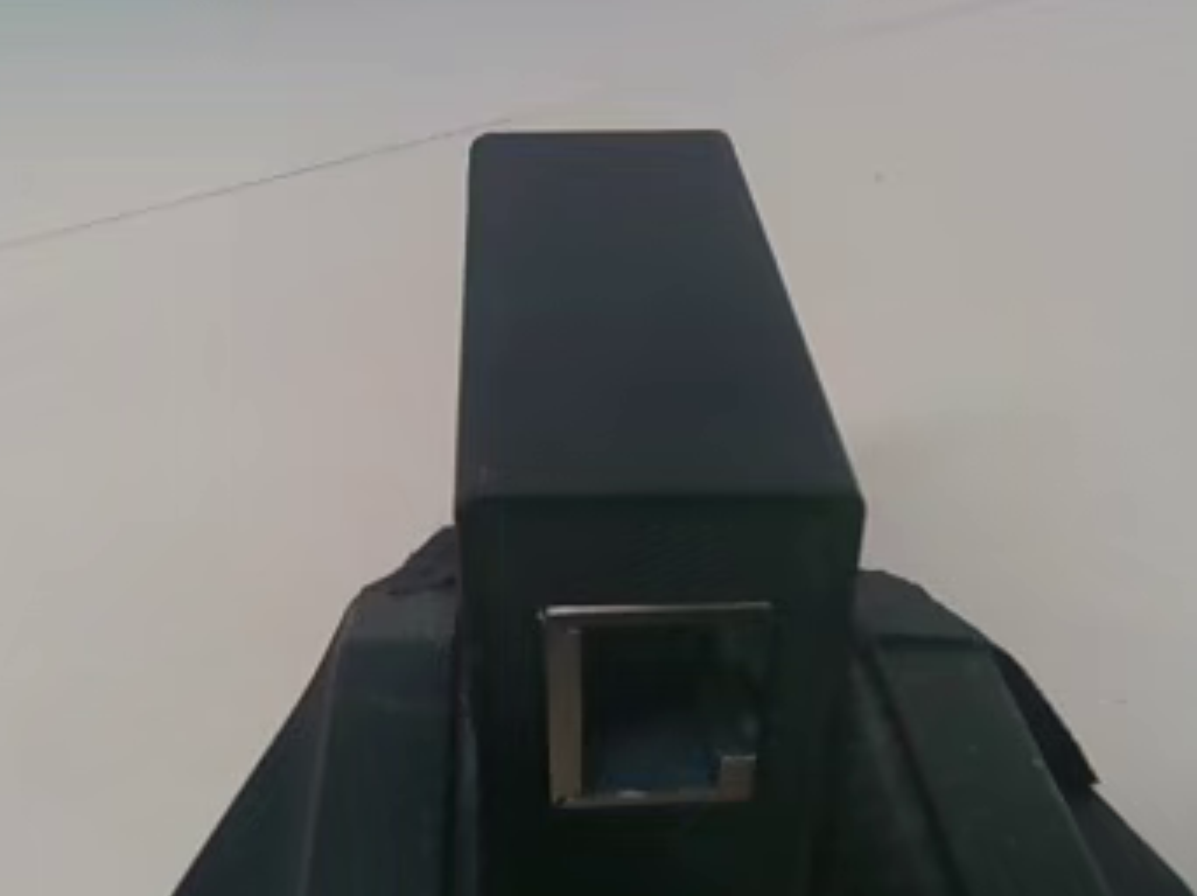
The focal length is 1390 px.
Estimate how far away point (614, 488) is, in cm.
6.8
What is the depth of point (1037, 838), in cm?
6.4
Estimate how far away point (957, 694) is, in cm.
7.3
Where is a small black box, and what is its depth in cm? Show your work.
Pixel: (656, 481)
Edge pixels: (467, 645), (848, 645)
Span in the image = 848 - 467 = 381 px
Real span ≈ 2.0 cm
Distance = focal length * real span / span in the image = 1390 * 2.0 / 381 = 7.3 cm
